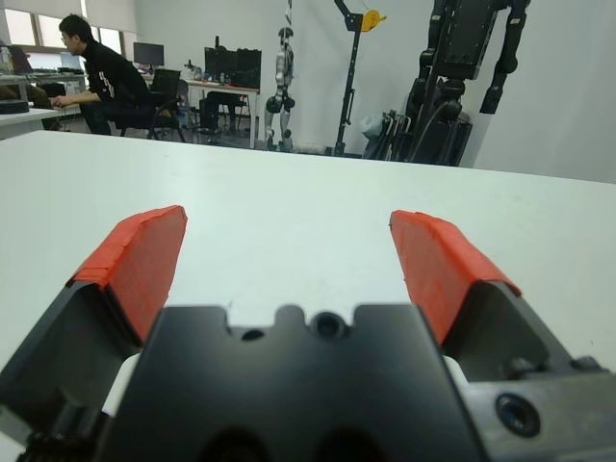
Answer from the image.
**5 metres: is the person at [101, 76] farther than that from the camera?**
no

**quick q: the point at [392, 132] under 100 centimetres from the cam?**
no

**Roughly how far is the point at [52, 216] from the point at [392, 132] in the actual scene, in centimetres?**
~238.2 centimetres

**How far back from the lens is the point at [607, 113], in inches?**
Estimated at 90.4 inches.

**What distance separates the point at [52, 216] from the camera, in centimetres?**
It's 30.9 centimetres away.

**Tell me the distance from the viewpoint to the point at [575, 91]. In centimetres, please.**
It's about 229.5 centimetres away.

